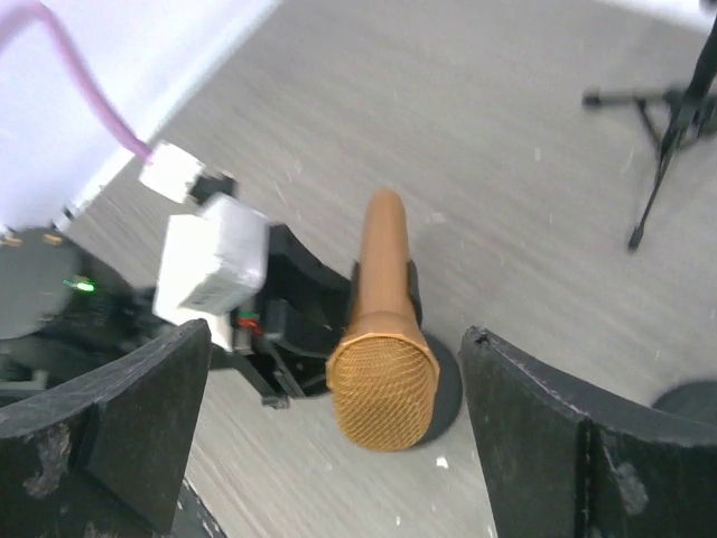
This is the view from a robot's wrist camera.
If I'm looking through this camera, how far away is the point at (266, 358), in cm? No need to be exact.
About 27 cm
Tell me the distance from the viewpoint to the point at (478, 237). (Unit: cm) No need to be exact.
About 50 cm
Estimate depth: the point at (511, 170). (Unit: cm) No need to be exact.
About 51 cm
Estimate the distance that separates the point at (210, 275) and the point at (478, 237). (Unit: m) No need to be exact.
About 0.35 m
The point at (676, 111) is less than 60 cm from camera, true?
Yep
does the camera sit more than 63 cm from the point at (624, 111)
Nope
